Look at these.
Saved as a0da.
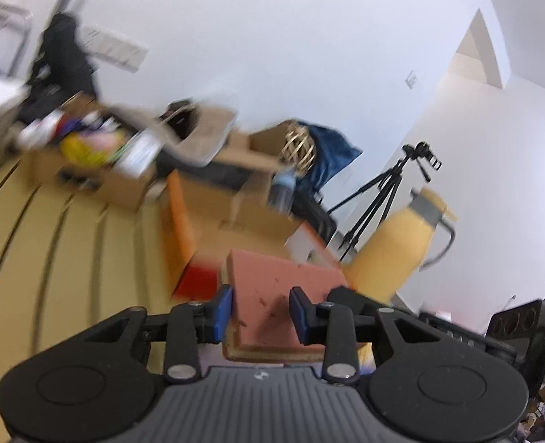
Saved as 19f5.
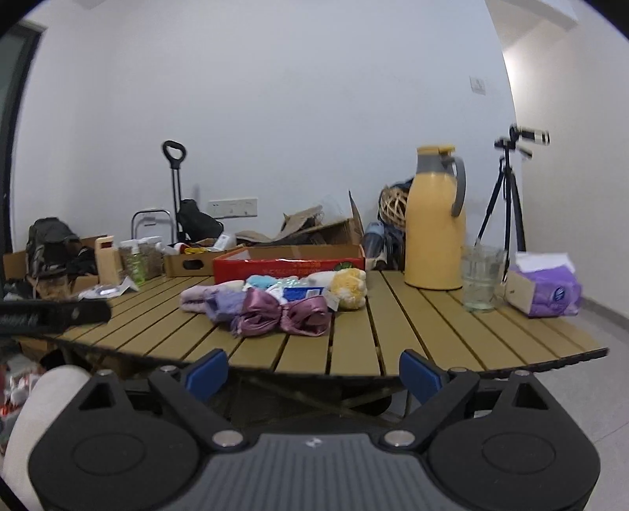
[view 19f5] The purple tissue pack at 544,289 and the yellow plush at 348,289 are 34cm apart.
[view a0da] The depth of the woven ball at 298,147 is 101cm.
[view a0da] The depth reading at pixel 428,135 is 227cm.
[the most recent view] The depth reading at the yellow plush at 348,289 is 47cm.
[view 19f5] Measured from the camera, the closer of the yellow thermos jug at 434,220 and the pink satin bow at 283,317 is the pink satin bow.
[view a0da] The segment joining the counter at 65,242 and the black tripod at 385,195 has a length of 125cm.
